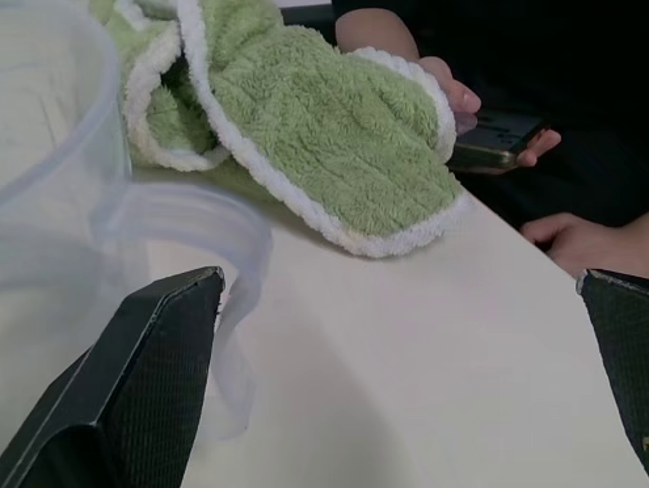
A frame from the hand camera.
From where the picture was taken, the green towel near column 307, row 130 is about 213 millimeters away.
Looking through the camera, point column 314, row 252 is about 214 millimeters away.
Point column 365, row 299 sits 199 millimeters from the camera.
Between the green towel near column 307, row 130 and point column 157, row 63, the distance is 64 millimeters.
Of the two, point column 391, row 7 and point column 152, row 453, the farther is point column 391, row 7.
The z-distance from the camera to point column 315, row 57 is 214 millimeters.
